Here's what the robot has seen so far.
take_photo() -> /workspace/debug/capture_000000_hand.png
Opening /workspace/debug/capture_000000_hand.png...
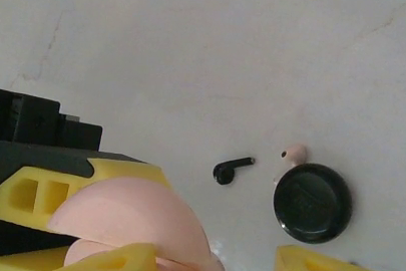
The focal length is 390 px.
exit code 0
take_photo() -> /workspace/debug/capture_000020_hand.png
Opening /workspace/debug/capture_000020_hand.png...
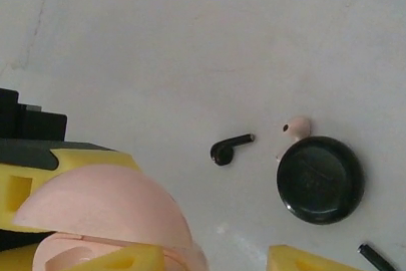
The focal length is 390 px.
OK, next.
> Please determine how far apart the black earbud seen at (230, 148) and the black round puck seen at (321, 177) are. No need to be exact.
73mm
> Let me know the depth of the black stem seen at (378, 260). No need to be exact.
207mm
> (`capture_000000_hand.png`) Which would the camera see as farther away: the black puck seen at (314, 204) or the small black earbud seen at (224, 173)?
the small black earbud
